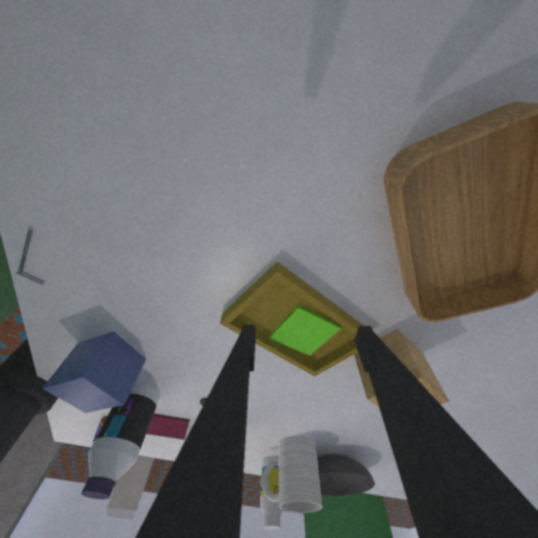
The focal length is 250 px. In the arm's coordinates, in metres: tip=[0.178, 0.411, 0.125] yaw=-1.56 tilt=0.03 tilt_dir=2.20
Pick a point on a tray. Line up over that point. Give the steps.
Tray: pixel (281, 308)
Going straight down, the gripper lands at: (294, 238)
Offset right in the picture ~ -0.009 m
Offset up in the picture ~ -0.081 m
Picture right, in the arm's axes = (cos(yaw), sin(yaw)) = (cos(-1.56), sin(-1.56)) = (0.011, -1.000)
Picture up, in the arm's axes = (-sin(yaw), cos(yaw)) = (1.000, 0.011)
Move = offset right * picture right + offset up * picture up = -0.009 * (0.011, -1.000) + (-0.081) * (1.000, 0.011) = (-0.081, 0.008) m
Goal = tip + move = (0.178, 0.411) + (-0.081, 0.008) = (0.097, 0.419) m
Length of the move = sqrt((-0.081)**2 + 0.008**2) = 0.081 m
Lined up already (within 0.02 m)? 0.081 >= 0.02, so no
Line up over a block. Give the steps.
Block: pixel (97, 374)
Going straight down, the gripper lands at: (294, 238)
Offset right in the picture ~ -0.195 m
Offset up in the picture ~ -0.137 m
Picture right, in the arm's axes = (cos(yaw), sin(yaw)) = (cos(-1.56), sin(-1.56)) = (0.011, -1.000)
Picture up, in the arm's axes = (-sin(yaw), cos(yaw)) = (1.000, 0.011)
Move = offset right * picture right + offset up * picture up = -0.195 * (0.011, -1.000) + (-0.137) * (1.000, 0.011) = (-0.139, 0.193) m
Goal = tip + move = (0.178, 0.411) + (-0.139, 0.193) = (0.039, 0.604) m
Length of the move = sqrt((-0.139)**2 + 0.193**2) = 0.238 m
Lined up already (within 0.02 m)? 0.238 >= 0.02, so no
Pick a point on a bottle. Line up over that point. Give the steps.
Bottle: pixel (120, 441)
Going straight down, the gripper lands at: (294, 238)
Offset right in the picture ~ -0.195 m
Offset up in the picture ~ -0.239 m
Picture right, in the arm's axes = (cos(yaw), sin(yaw)) = (cos(-1.56), sin(-1.56)) = (0.011, -1.000)
Picture up, in the arm's axes = (-sin(yaw), cos(yaw)) = (1.000, 0.011)
Move = offset right * picture right + offset up * picture up = -0.195 * (0.011, -1.000) + (-0.239) * (1.000, 0.011) = (-0.241, 0.192) m
Goal = tip + move = (0.178, 0.411) + (-0.241, 0.192) = (-0.063, 0.603) m
Length of the move = sqrt((-0.241)**2 + 0.192**2) = 0.308 m
Lined up already (within 0.02 m)? 0.308 >= 0.02, so no
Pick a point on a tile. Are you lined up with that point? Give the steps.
Tile: pixel (305, 330)
Going straight down, the gripper lands at: (294, 238)
Offset right in the picture ~ 0.018 m
Offset up in the picture ~ -0.108 m
Picture right, in the arm's axes = (cos(yaw), sin(yaw)) = (cos(-1.56), sin(-1.56)) = (0.011, -1.000)
Picture up, in the arm's axes = (-sin(yaw), cos(yaw)) = (1.000, 0.011)
Move = offset right * picture right + offset up * picture up = 0.018 * (0.011, -1.000) + (-0.108) * (1.000, 0.011) = (-0.108, -0.019) m
Goal = tip + move = (0.178, 0.411) + (-0.108, -0.019) = (0.070, 0.392) m
Length of the move = sqrt((-0.108)**2 + (-0.019)**2) = 0.110 m
Lined up (within 0.02 m)? 0.110 >= 0.02, so no
